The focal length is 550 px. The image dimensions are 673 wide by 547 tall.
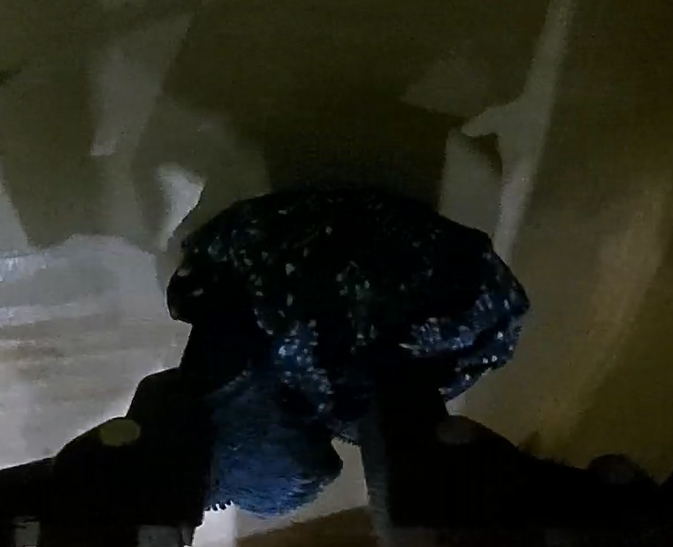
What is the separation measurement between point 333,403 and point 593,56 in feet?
0.333

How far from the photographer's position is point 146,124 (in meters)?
0.085

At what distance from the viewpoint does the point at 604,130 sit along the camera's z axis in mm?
132

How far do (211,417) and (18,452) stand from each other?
57mm

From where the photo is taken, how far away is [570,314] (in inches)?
6.81

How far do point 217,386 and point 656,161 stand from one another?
0.475ft

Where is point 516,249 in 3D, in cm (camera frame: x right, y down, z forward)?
(4.8, -0.5, 14.1)

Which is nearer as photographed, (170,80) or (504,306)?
(170,80)

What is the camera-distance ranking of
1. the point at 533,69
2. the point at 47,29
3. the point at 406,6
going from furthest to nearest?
1. the point at 533,69
2. the point at 406,6
3. the point at 47,29

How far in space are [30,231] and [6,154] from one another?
0.014 metres

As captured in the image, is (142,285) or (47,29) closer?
(47,29)

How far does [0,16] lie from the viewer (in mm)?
64

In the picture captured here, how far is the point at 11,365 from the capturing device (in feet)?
0.312

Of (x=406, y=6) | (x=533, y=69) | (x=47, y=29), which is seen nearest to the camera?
(x=47, y=29)

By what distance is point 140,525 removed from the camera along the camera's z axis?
0.066 m

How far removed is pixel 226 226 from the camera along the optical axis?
101 mm

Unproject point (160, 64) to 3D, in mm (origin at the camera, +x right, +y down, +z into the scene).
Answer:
(-28, -33, 80)

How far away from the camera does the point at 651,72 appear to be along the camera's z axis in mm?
127

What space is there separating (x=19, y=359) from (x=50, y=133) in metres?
0.047

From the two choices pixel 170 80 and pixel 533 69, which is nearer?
pixel 170 80

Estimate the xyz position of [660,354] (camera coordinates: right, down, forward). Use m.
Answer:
(0.121, 0.035, 0.178)

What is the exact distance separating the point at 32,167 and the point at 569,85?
0.119 metres

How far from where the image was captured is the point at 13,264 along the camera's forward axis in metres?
0.084
